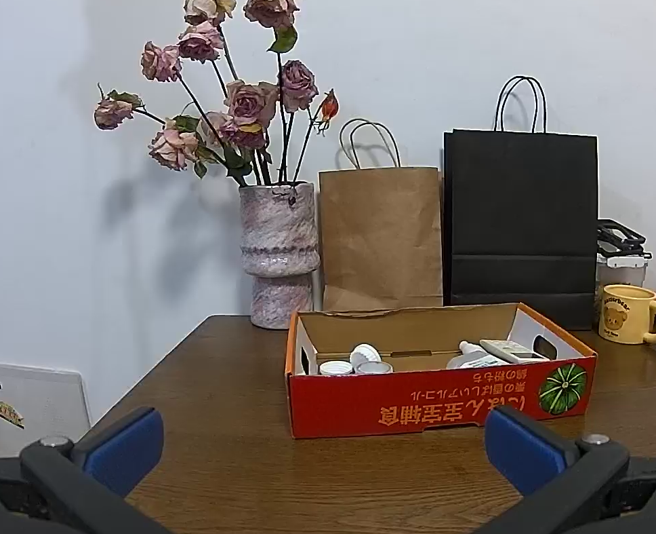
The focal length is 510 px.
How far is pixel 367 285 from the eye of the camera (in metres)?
0.870

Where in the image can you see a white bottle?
[469, 353]

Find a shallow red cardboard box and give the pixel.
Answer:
(436, 399)

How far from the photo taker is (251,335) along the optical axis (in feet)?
2.720

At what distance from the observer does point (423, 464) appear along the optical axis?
43.5 cm

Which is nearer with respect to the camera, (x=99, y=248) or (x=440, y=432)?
(x=440, y=432)

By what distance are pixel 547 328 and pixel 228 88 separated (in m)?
0.551

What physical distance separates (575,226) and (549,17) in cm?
40.8

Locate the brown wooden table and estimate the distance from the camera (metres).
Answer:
(261, 484), 0.412 metres

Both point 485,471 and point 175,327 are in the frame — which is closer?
point 485,471

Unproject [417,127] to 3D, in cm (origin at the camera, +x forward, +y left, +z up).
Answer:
(88.0, -16.2, 25.2)

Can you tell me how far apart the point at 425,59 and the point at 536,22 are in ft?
0.765

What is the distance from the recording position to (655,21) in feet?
2.560

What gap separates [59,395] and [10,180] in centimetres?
51.7

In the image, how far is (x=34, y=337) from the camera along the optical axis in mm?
1046

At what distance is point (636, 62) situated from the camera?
80.5 centimetres

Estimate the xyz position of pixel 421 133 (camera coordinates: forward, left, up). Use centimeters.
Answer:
(88.1, -16.9, 24.1)

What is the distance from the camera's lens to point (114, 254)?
3.234 ft

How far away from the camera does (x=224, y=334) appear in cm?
83.3
